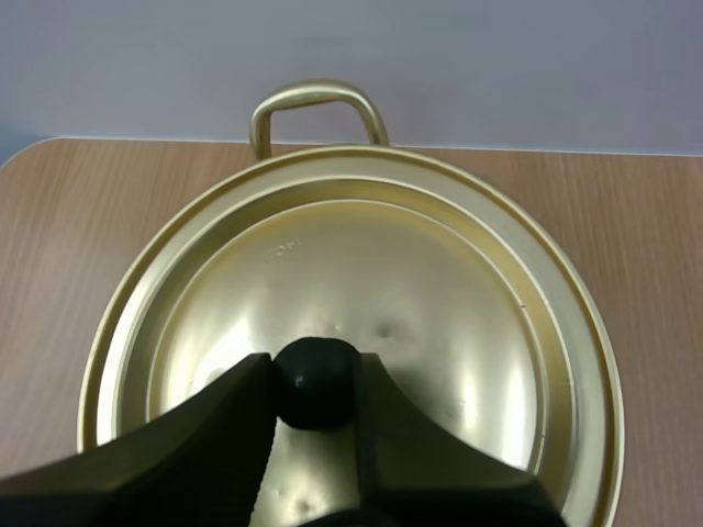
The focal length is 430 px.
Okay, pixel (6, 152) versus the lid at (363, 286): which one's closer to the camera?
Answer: The lid at (363, 286)
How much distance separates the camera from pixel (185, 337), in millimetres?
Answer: About 153 millimetres
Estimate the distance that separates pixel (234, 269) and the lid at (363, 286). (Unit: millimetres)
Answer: About 48 millimetres
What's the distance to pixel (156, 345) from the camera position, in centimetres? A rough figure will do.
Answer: About 15 centimetres
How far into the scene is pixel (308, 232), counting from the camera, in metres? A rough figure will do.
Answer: About 0.16 metres
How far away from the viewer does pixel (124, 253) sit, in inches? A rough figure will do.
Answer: About 10 inches
